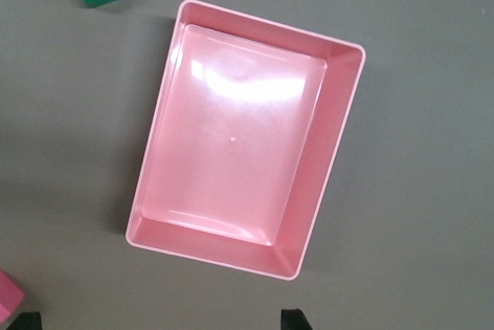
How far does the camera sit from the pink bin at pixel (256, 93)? 60.4 cm
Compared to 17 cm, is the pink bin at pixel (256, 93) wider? yes
